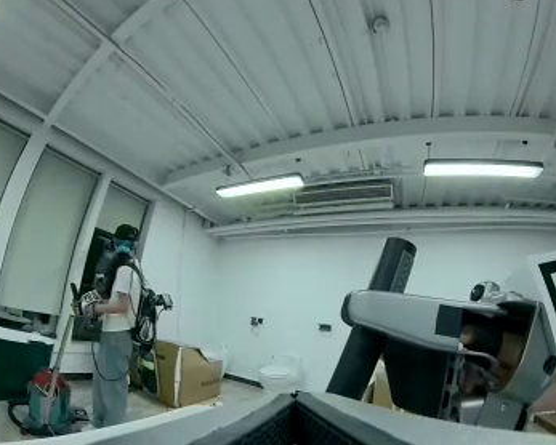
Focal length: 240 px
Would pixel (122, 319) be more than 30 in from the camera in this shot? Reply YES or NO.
YES
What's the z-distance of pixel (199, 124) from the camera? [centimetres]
~226.0 cm
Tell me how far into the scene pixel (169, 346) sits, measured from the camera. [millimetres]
~2242 mm
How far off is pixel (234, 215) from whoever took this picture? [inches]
~176.6 in
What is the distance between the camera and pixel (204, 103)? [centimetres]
~229.9 cm
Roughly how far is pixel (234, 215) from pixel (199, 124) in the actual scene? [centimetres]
~236.7 cm
